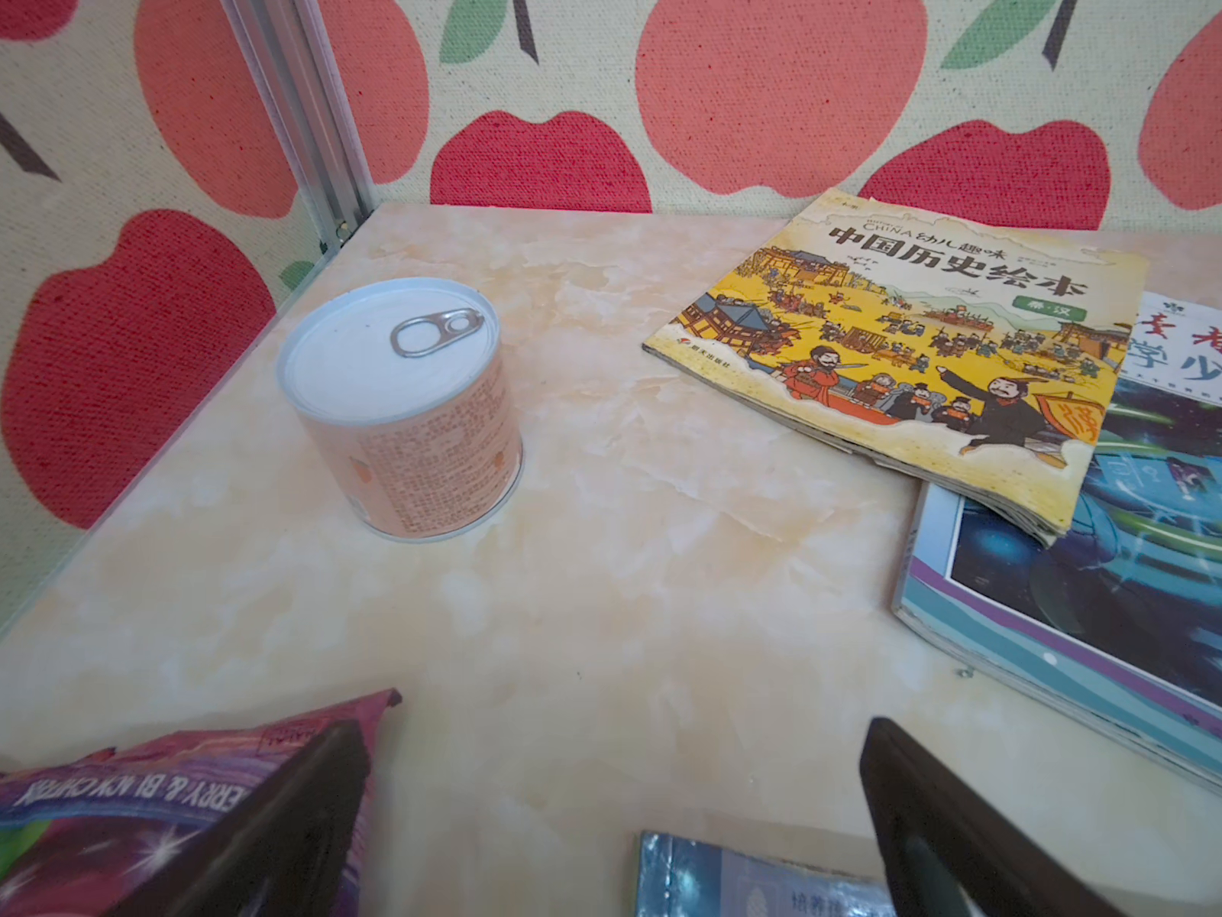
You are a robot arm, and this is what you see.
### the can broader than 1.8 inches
yes

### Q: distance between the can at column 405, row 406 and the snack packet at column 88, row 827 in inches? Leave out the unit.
4.6

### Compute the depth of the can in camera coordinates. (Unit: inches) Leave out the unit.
6.2

